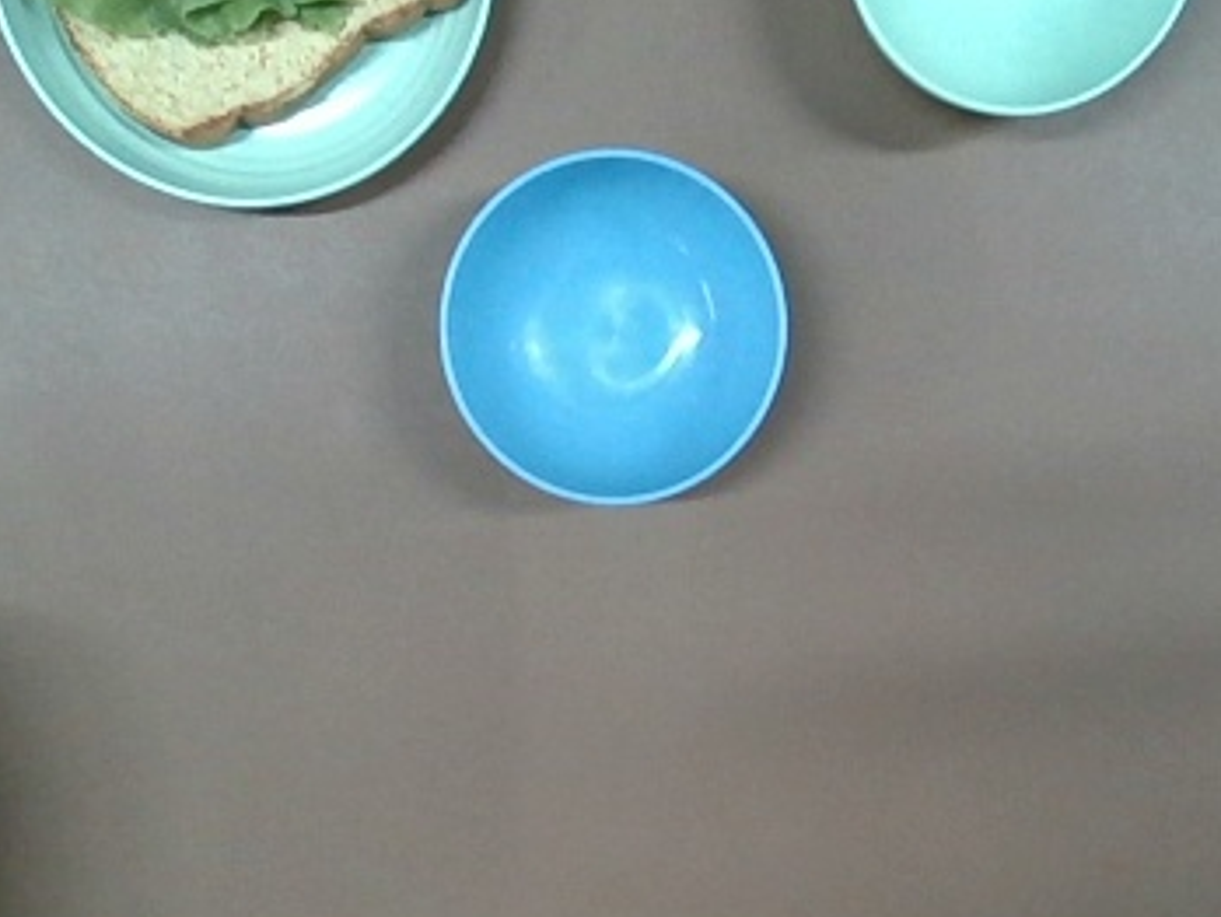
The real-world width of the blue bowl at (613, 313) is close to 134 millimeters.
Straight-line distance, the plate at (386, 99) to the blue bowl at (613, 313): 126 millimeters.
From where the picture was taken, the plate at (386, 99) is about 553 millimeters away.
